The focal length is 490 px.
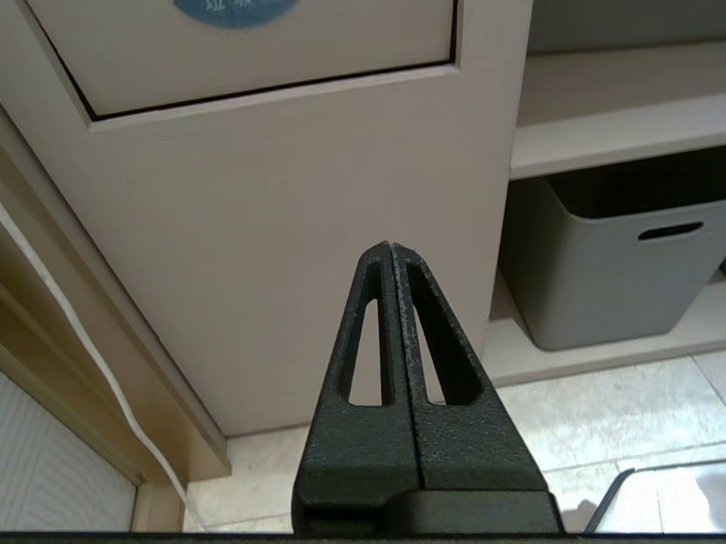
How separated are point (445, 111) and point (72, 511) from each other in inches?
22.37

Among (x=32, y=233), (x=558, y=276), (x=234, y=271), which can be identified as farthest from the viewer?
(x=558, y=276)

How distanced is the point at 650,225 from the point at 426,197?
308 mm

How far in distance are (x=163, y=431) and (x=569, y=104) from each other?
2.181 ft

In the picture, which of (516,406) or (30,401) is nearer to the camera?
(30,401)

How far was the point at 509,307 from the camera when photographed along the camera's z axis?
2.934ft

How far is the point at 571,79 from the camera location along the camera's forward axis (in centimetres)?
59.2

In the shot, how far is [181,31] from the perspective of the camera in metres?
0.359

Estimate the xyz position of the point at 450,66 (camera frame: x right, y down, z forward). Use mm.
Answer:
(71, -169, 407)

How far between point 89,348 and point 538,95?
55.5 cm

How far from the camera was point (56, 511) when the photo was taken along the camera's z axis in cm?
49.5

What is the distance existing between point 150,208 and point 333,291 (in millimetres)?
221

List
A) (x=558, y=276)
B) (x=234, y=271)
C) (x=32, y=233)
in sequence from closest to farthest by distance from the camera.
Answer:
(x=32, y=233)
(x=234, y=271)
(x=558, y=276)

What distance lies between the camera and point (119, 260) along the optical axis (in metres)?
0.503

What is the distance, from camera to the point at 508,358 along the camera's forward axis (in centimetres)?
81.0

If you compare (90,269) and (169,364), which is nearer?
(90,269)

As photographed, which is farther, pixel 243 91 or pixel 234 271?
pixel 234 271

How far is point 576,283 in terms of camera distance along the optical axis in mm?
680

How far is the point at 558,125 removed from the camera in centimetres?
53.3

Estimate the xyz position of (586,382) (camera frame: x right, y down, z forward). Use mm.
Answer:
(368, 183, 817)

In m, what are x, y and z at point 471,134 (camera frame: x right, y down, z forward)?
(0.097, -0.124, 0.447)

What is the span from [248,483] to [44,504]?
358mm

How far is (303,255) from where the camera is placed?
0.532 metres
